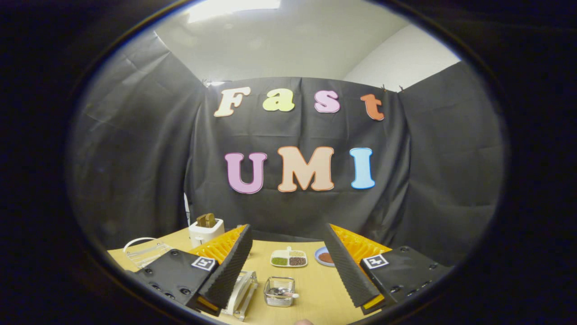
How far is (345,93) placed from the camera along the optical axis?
103.8 centimetres

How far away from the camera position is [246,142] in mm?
1006

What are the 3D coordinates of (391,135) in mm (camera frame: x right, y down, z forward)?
(776, -289, 923)

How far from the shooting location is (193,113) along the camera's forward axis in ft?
3.42

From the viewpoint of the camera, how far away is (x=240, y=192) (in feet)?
3.09

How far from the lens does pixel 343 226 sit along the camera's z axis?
2.706 feet

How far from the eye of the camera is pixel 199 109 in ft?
3.56

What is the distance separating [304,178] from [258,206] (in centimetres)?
36.9

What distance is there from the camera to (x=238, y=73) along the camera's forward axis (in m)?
1.77

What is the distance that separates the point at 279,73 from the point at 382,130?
2.04 metres

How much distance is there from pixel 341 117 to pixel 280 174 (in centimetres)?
65.8

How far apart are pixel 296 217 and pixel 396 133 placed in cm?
102.9

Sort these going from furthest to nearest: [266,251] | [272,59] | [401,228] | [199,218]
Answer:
[272,59]
[401,228]
[266,251]
[199,218]

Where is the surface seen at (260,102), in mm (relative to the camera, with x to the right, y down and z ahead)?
(-246, -616, 1074)

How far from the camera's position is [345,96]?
1.03 meters

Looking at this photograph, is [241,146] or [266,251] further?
[241,146]

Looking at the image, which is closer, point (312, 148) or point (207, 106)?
point (312, 148)

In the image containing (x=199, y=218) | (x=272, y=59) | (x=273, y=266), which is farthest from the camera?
(x=272, y=59)

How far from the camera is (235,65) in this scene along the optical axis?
159.6 cm

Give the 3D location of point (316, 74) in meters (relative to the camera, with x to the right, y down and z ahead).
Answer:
(0.471, -1.940, 2.127)

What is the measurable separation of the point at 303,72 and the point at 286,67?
1.100 feet

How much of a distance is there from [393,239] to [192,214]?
157.8cm

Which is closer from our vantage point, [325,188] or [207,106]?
[325,188]
